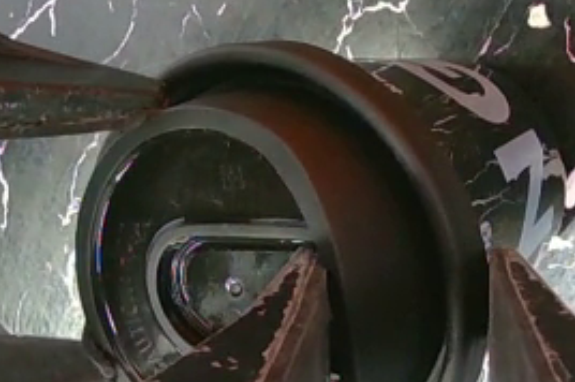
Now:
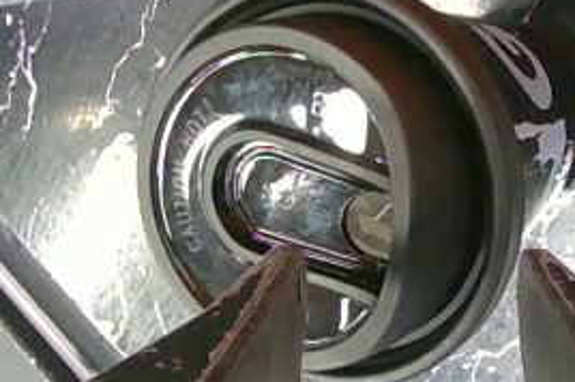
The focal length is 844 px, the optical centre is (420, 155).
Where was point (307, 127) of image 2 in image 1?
moved
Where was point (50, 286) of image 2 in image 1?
hidden
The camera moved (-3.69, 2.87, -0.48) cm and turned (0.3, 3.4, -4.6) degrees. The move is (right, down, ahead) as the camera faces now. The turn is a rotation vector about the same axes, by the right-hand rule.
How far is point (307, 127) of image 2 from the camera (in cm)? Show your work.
In image 1: it moved, so can't triangulate
Depth ≈ 16.2 cm
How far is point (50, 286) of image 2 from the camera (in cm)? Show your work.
In image 1: hidden, so can't triangulate
Depth ≈ 36.9 cm
